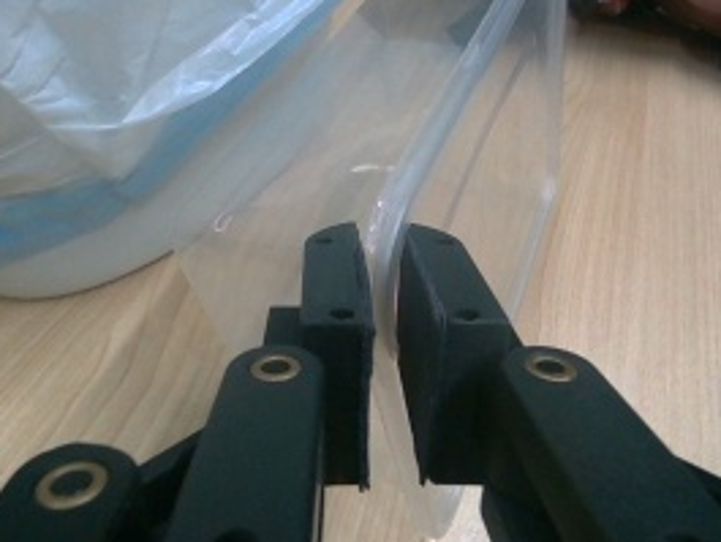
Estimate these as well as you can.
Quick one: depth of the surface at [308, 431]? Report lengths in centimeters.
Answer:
6.2cm
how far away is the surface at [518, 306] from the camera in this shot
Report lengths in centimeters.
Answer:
23.3cm
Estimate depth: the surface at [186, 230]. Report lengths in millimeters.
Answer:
214mm
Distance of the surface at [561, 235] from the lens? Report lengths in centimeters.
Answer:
25.9cm
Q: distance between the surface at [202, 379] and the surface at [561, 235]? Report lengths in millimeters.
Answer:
162mm
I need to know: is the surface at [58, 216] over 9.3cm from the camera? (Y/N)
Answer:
Y
